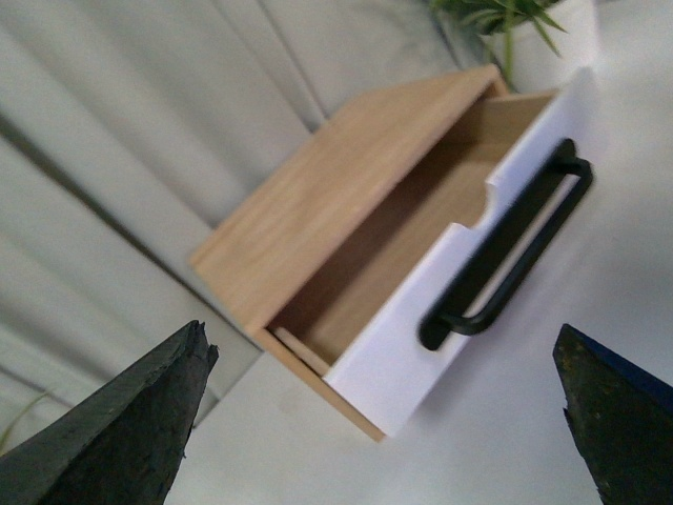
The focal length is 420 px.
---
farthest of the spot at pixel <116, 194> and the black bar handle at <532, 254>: the spot at pixel <116, 194>
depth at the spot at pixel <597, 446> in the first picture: 8 cm
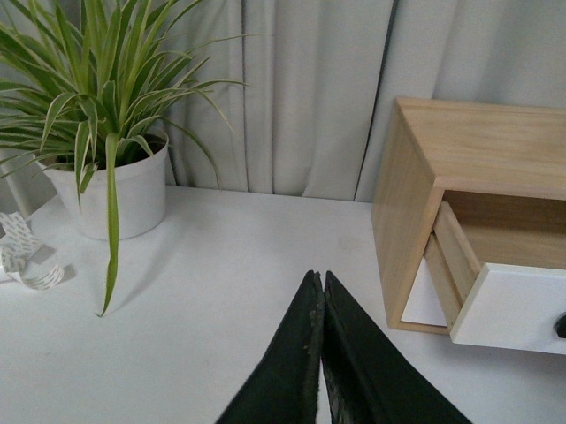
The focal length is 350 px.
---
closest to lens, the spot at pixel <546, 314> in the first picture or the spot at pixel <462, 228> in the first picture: the spot at pixel <462, 228> in the first picture
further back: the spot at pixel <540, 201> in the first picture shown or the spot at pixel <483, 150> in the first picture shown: the spot at pixel <483, 150> in the first picture shown
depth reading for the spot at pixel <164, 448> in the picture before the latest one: 8 cm
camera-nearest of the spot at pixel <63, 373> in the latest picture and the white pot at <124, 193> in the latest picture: the spot at pixel <63, 373> in the latest picture
